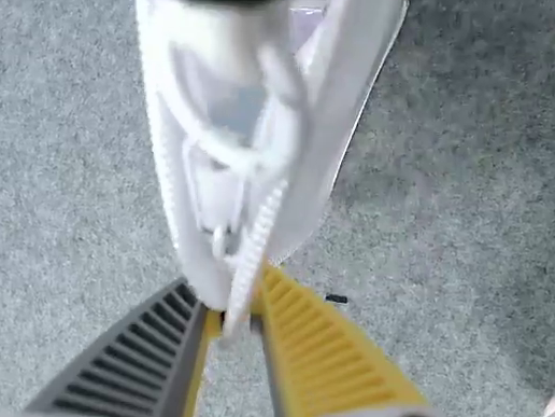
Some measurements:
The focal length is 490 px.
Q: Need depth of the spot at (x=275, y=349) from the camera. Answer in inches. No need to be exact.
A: 4 in.
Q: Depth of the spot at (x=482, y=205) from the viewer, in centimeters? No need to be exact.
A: 26 cm.
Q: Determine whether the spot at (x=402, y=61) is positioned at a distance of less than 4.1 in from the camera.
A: Nope.
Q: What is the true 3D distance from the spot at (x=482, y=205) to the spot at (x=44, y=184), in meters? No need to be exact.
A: 0.29 m.
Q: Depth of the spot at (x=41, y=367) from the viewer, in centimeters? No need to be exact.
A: 37 cm.
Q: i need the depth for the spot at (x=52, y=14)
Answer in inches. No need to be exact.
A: 13 in.
